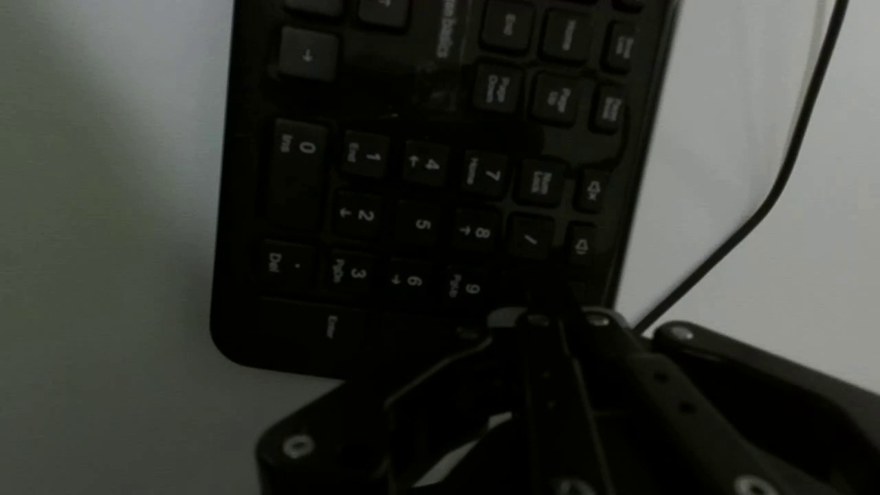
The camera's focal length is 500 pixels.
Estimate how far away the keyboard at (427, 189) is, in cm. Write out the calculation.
Actual size ≈ 13.7 cm
Opposite edges: (221, 189), (638, 189)
Apparent size = 638 - 221 = 417 px
Distance = focal length · actual size / apparent size = 500 · 13.7 / 417 = 16.4 cm
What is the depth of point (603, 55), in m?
0.160
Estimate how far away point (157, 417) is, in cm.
18.2
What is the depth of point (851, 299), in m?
0.223
